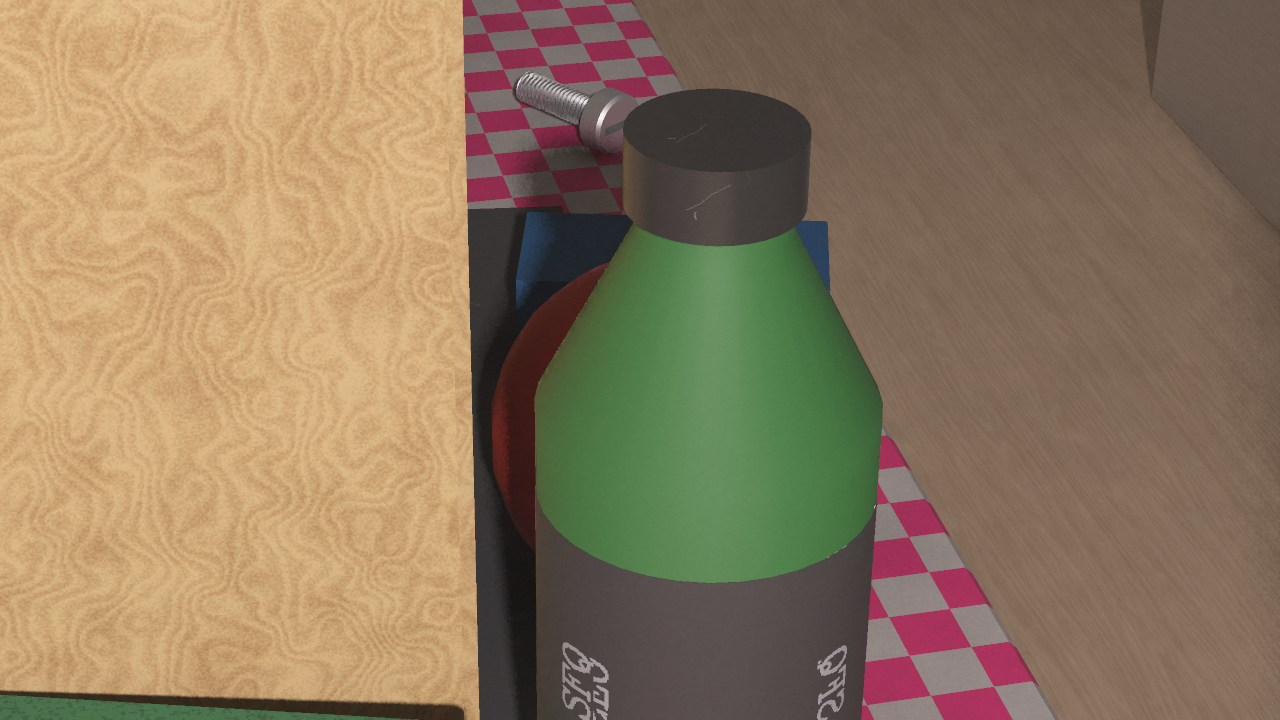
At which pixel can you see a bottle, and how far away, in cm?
(707, 444), 41.8 cm

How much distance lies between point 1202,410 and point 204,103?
4.742 ft

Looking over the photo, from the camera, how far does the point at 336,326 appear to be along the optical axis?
1.621 feet

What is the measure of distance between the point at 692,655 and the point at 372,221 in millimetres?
106

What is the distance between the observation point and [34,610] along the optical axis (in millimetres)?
517

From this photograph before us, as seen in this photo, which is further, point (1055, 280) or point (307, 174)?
point (1055, 280)

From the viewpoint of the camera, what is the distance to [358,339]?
496 mm

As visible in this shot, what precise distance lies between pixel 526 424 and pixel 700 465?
0.140m

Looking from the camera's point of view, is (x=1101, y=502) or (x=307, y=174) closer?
(x=307, y=174)

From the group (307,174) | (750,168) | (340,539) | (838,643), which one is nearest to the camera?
(750,168)

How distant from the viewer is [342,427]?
506 mm

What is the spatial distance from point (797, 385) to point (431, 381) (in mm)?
105

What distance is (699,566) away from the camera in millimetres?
426

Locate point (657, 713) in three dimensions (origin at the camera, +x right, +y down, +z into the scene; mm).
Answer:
(3, 60, 443)

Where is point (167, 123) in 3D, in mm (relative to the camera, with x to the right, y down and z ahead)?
(-84, -42, 468)

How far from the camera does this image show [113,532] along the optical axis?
510 mm

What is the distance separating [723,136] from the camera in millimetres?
415

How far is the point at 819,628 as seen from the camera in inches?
17.34
